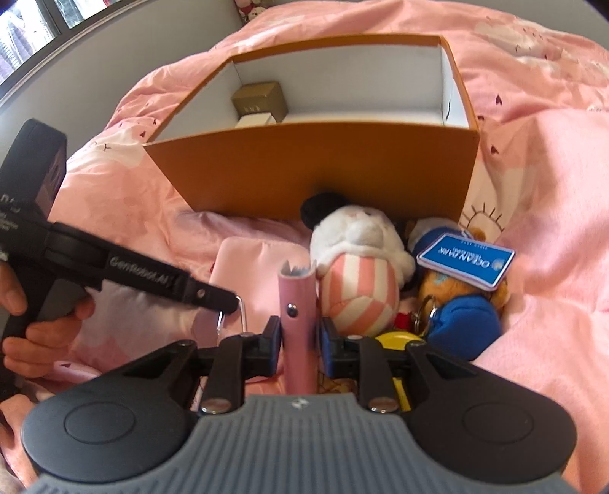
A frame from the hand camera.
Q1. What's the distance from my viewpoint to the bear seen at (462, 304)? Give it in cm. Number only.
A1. 13.9

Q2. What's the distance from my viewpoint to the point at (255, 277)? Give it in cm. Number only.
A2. 23.2

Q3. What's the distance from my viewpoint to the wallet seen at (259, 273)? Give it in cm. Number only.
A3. 23.3

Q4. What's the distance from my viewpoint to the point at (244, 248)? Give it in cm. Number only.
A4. 24.2

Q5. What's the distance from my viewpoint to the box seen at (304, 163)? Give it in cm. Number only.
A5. 21.4

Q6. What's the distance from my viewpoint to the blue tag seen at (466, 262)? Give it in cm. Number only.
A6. 15.2

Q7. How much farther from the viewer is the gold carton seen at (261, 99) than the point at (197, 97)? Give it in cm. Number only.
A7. 4.8

